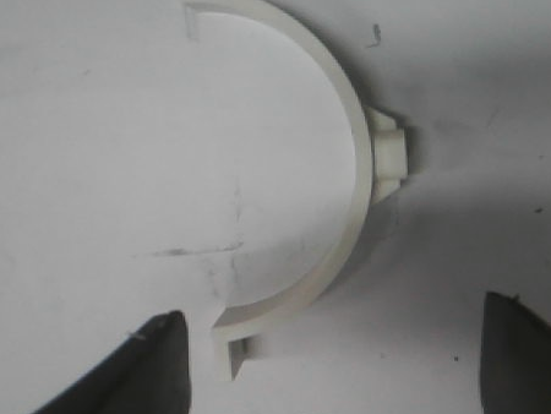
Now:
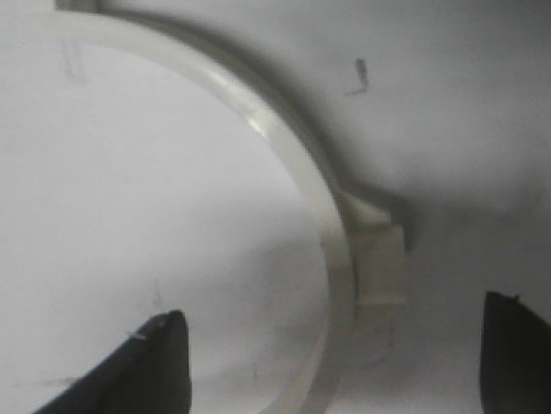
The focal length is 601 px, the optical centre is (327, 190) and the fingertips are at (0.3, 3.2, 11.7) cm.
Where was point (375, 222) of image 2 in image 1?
[386, 125]
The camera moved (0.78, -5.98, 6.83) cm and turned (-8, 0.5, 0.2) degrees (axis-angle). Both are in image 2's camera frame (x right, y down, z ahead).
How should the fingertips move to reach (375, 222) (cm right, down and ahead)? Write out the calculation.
In image 1: (386, 125)
Lens distortion: small
Without the rotation = (386, 125) rotated by (8, -0.5, -0.2) degrees = (382, 38)
Disparity in y = 38 - 222 = -184 px
Pixels from centre = 38 - 190 = -152 px
Depth = (focal length · move down - pixels from centre · move ahead) / disparity = (601 · (-5.98) - (-152) · 6.83) / (-184) = (-3593.98 - (-1038.16)) / (-184) = -2555.82 / (-184) = 13.9 cm
Right of the camera = (x - centre x) · depth / focal length = (375 - 327) · 13.9 / 601 = 1.1 cm
Down from the camera = (y - centre y) · depth / focal length = (222 - 190) · 13.9 / 601 = 0.7 cm
Offset = (right, down, depth) - fingertips = (1.1, 0.7, 13.9) - (0.3, 3.2, 11.7) = (0.8, -2.5, 2.2) cm
Would closing now pinch that exact spot? no
